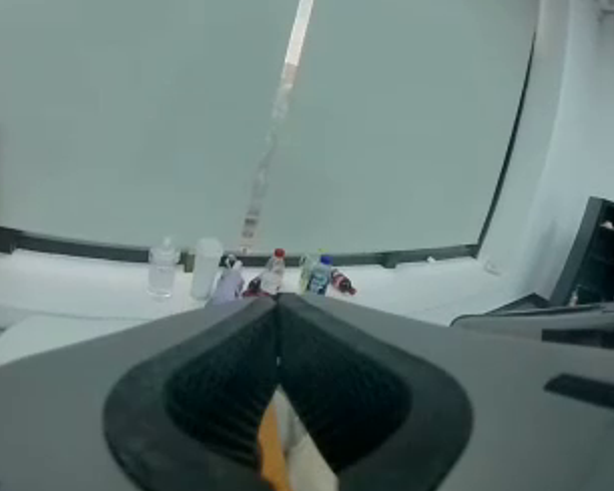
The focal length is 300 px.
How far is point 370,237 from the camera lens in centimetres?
142.7

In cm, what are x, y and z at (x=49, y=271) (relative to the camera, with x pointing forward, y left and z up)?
(78.9, 79.3, -13.6)

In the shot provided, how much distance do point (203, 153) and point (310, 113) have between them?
39.7cm

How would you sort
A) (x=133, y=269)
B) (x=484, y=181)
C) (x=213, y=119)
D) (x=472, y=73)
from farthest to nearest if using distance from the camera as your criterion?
(x=484, y=181), (x=472, y=73), (x=133, y=269), (x=213, y=119)

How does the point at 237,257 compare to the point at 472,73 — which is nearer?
the point at 237,257

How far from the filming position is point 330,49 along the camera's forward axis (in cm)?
89.7

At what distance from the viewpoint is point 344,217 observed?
1285mm

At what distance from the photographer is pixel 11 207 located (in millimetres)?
666

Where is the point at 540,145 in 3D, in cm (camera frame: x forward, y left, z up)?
(170.4, -156.3, 54.9)

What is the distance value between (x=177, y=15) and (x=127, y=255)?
0.82 m

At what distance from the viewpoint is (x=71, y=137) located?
0.66 metres

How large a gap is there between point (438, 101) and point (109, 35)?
136.5 centimetres

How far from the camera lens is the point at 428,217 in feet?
5.23

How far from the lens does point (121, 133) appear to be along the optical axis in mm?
726

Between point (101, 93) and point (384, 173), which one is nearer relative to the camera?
point (101, 93)

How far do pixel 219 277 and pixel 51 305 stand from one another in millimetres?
548

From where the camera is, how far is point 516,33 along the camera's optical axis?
138.6 centimetres

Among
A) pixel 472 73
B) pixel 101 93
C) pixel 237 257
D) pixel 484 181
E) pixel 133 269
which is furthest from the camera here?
pixel 484 181

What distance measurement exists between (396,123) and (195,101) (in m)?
0.83

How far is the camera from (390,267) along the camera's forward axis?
5.403 feet

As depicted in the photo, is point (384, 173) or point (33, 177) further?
point (384, 173)

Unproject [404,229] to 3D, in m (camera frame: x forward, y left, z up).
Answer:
(1.530, -0.487, 0.067)

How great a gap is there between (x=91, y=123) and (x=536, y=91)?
97.37 inches
